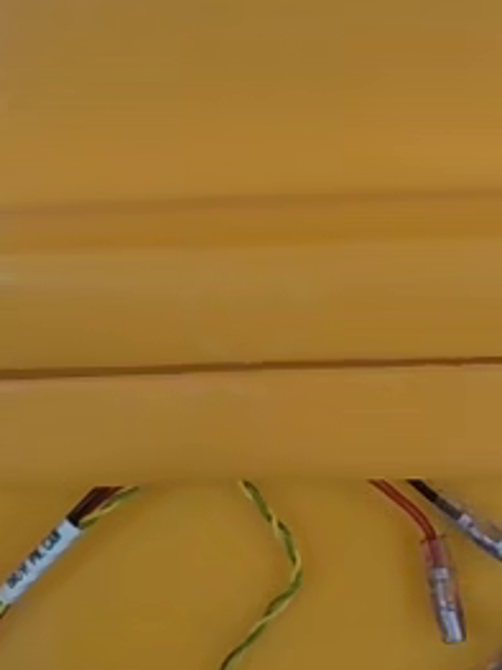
The depth of the spot at pixel column 261, row 67 is 19 cm.
The distance of the spot at pixel column 6, row 95 from the spot at pixel column 95, row 365 is about 8 cm.
Of the spot at pixel column 95, row 365 and the spot at pixel column 205, row 594, the one sitting further away is the spot at pixel column 205, row 594.
The camera's distance to the spot at pixel column 108, row 538 comes out to 20 cm.
The depth of the spot at pixel column 6, row 95 is 20 cm.
